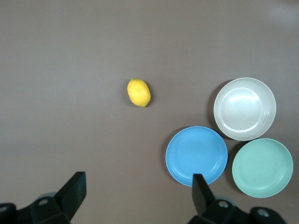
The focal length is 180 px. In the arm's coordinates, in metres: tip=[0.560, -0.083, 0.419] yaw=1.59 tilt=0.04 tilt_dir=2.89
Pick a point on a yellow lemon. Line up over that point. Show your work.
Yellow lemon: pixel (139, 92)
Going straight down, the gripper lands at: (146, 126)
Gap right in the image ≈ -0.018 m
Gap up in the image ≈ 0.106 m
Image right, in the arm's axes = (cos(yaw), sin(yaw)) = (cos(1.59), sin(1.59)) = (-0.019, 1.000)
Image up, in the arm's axes = (-sin(yaw), cos(yaw)) = (-1.000, -0.019)
Move = gap right × image right + gap up × image up = -0.018 × (-0.019, 1.000) + 0.106 × (-1.000, -0.019) = (-0.106, -0.020) m
Goal = tip + move = (0.560, -0.083) + (-0.106, -0.020) = (0.454, -0.103) m
Distance to move = √((-0.106)² + (-0.020)²) = 0.108 m
Already lined up (within 0.02 m)? 0.108 ≥ 0.02, so no
